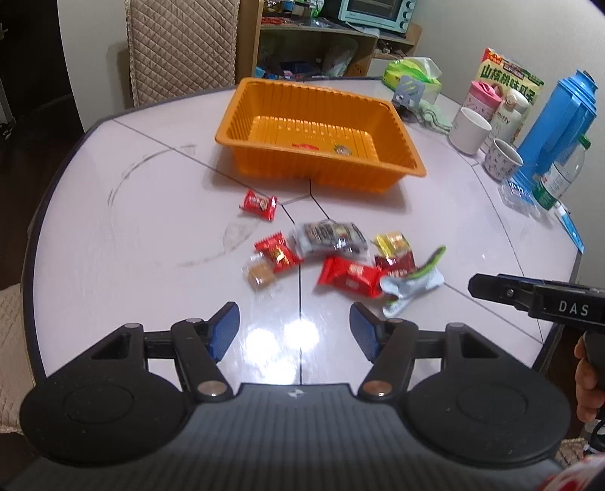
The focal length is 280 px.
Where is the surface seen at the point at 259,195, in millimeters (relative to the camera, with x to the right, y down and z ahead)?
(-47, -57, 364)

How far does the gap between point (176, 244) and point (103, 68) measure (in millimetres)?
1214

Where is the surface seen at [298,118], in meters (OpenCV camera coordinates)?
(0.005, -0.220, 0.480)

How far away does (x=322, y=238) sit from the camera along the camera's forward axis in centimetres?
30.7

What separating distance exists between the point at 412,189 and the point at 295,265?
24.9 cm

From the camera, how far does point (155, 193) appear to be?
341mm

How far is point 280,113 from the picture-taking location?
0.475 meters

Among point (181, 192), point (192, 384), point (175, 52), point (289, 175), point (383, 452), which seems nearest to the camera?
point (383, 452)

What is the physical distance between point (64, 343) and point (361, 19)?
1.480m

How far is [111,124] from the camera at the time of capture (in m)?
0.422

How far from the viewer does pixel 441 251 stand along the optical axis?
0.996ft

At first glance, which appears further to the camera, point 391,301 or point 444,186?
point 444,186

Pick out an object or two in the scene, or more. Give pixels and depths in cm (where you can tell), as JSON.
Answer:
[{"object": "blue thermos", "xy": [559, 124]}, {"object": "orange ribbed plastic tray", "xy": [408, 149], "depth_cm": 37.7}, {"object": "pale glossy tabletop", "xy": [94, 234], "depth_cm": 28.8}]

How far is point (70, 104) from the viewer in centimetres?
136.9

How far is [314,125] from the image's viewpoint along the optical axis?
48.5cm

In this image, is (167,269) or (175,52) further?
(175,52)

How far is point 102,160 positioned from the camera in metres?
0.364

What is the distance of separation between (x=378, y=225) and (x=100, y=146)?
0.469 meters
